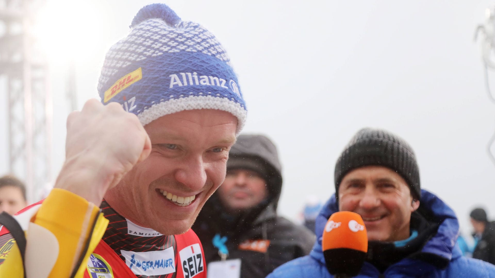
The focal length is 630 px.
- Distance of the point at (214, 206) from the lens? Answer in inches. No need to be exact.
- 74 inches
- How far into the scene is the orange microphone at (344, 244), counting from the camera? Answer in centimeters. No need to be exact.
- 120 centimeters
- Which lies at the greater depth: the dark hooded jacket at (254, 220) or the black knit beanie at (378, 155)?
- The dark hooded jacket
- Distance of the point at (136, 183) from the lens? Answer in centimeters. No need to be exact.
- 107 centimeters
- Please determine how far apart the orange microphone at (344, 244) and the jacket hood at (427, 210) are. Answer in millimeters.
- 311 millimeters
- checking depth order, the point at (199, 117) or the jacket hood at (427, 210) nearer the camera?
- The point at (199, 117)
